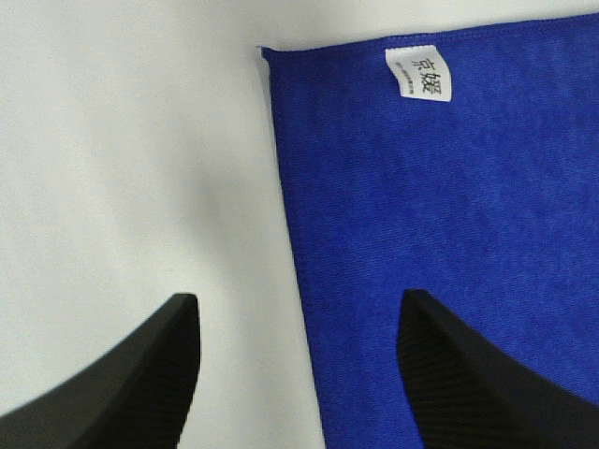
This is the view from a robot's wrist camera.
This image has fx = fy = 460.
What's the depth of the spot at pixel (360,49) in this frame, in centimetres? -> 22.5 centimetres.
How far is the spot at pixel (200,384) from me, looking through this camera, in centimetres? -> 23.6 centimetres.
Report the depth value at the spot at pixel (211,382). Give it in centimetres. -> 23.6 centimetres.
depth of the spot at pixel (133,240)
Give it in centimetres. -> 22.6 centimetres.
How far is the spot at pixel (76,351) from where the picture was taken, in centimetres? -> 22.8 centimetres.
